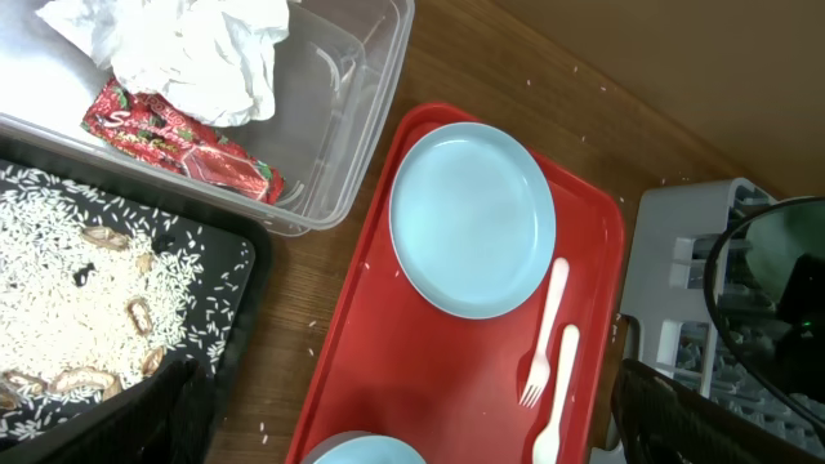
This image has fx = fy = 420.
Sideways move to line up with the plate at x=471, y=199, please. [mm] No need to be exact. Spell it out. fifty-six millimetres right
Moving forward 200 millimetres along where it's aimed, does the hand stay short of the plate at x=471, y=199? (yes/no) yes
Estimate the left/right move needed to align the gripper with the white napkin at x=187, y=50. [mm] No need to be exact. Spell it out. one hundred fifty-three millimetres left
